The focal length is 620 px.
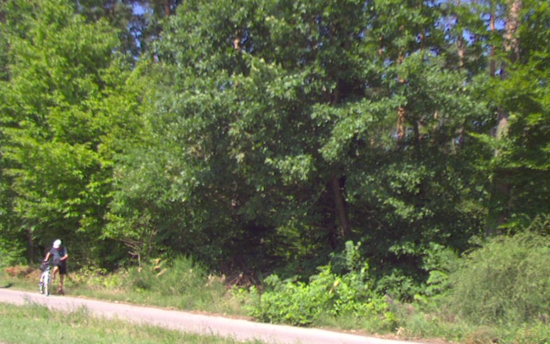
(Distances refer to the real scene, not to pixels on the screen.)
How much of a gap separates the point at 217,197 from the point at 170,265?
16.7ft

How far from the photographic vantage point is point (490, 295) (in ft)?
38.2

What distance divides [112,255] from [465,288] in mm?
14388

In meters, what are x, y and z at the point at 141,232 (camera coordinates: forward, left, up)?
(20.91, 4.52, -1.98)

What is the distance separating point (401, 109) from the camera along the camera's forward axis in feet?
44.2

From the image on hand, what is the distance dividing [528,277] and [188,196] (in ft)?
30.9

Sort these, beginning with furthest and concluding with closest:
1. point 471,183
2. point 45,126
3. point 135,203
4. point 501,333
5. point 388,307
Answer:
point 45,126 → point 135,203 → point 471,183 → point 388,307 → point 501,333

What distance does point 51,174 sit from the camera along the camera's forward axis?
21047mm

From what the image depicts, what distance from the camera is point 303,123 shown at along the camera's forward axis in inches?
590

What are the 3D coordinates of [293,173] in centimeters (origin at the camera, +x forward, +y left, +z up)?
(1333, -38, -5)

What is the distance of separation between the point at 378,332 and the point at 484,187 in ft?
15.9

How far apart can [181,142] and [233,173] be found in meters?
3.92

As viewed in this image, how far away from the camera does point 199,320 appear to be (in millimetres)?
14425

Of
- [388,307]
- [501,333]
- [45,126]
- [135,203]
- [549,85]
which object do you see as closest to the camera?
[501,333]

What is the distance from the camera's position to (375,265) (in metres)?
15.7

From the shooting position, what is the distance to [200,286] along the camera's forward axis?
17.0 m

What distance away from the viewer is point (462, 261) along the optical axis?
49.9 ft

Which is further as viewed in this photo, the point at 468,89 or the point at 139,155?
the point at 139,155

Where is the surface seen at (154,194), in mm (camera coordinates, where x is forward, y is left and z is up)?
(17284, 3340, -612)

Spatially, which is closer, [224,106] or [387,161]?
[224,106]

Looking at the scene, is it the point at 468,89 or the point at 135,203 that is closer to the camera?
the point at 468,89

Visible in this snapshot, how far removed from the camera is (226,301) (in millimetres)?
16323

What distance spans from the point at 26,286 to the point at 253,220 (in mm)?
12036
